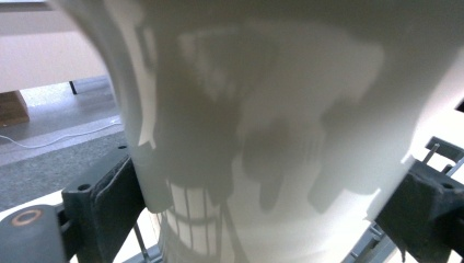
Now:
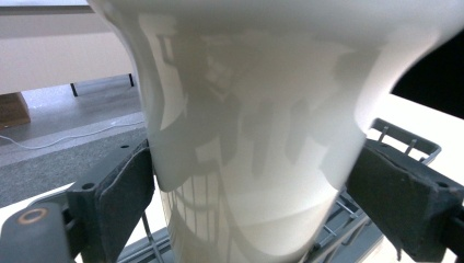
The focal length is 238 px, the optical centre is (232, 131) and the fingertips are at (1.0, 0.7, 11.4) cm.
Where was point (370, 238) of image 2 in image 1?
[386, 251]
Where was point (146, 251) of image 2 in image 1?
out of view
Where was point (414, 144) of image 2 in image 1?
[436, 148]
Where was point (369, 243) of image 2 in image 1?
[384, 256]
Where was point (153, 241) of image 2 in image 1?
[149, 259]
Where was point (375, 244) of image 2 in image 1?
[391, 258]
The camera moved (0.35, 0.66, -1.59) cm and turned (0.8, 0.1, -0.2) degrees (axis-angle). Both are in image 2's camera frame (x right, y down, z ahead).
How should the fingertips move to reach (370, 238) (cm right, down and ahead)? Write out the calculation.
Match in image 1: (386, 251)
Lens distortion: small
Corrected for the turn = (386, 251) rotated by (-0.8, -0.1, 0.2) degrees = (386, 256)
Parallax in y = 256 - 238 = 18 px
Pixels from centre = 256 - 131 = 125 px
Depth = (focal length * move down - pixels from centre * move ahead) / parallax = (238 * 0.66 - 125 * (-1.59)) / 18 = (157.08 - (-198.75)) / 18 = 355.83 / 18 = 19.8 cm
Right of the camera ~ 11.6 cm
Down from the camera ~ 9.0 cm
Offset = (right, down, depth) - fingertips = (11.6, 9.0, 19.8) - (1.0, 0.7, 11.4) = (10.6, 8.3, 8.4) cm
Between the fingers? no
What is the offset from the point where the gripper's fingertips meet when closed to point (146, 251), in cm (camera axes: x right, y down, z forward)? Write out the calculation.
Match in image 1: out of view, so can't triangulate
Depth by eye ~ 18.7 cm
Right of the camera = (x - centre x) * depth / focal length = (146 - 232) * 18.7 / 238 = -6.8 cm
Down from the camera = (y - centre y) * depth / focal length = (251 - 131) * 18.7 / 238 = 9.4 cm
Offset = (right, down, depth) - fingertips = (-6.8, 9.4, 18.7) - (1.0, 0.7, 11.4) = (-7.8, 8.7, 7.3) cm
Between the fingers? no
